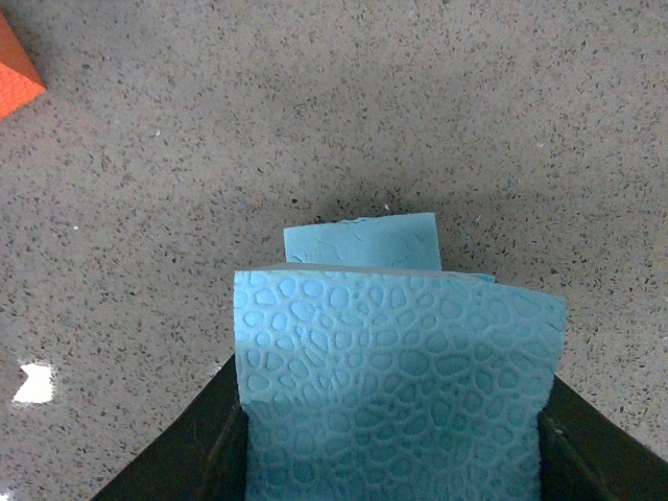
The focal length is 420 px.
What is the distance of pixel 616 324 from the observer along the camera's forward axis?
0.218 m

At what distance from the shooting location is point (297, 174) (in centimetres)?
22.3

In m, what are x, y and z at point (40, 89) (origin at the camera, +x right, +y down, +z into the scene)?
(-0.157, -0.090, 0.221)

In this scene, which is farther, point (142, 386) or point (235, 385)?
point (142, 386)

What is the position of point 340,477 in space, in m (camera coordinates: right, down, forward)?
(0.001, 0.038, 0.071)

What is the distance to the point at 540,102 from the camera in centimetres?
22.5

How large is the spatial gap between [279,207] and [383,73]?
0.303 feet

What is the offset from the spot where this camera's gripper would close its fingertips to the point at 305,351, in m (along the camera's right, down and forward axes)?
(-0.015, -0.002, -0.031)

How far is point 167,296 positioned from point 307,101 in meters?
0.128

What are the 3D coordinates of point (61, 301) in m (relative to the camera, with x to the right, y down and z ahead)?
(-0.144, 0.023, 0.218)

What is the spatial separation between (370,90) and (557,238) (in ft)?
0.422

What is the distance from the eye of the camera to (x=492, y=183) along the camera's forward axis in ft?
0.730

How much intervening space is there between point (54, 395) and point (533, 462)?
23.4cm

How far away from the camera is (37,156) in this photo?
0.731 feet

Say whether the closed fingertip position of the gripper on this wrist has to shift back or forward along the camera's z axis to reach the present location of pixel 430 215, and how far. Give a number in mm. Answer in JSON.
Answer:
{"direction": "forward", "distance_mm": 61}

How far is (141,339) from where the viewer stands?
0.218m

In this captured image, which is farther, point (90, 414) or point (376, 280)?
point (90, 414)

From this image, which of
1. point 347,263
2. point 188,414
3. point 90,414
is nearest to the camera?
point 188,414

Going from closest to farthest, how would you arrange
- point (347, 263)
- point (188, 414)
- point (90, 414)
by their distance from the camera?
point (188, 414) < point (347, 263) < point (90, 414)

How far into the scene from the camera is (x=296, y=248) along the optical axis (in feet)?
0.528

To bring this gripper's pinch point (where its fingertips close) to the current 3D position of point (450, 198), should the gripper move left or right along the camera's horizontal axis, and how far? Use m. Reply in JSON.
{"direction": "right", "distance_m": 0.052}

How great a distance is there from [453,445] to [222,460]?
0.123 feet

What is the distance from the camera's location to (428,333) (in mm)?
69

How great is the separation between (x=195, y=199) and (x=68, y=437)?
14.1 centimetres

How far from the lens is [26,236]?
8.66 inches

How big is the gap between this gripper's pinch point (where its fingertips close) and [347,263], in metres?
0.060
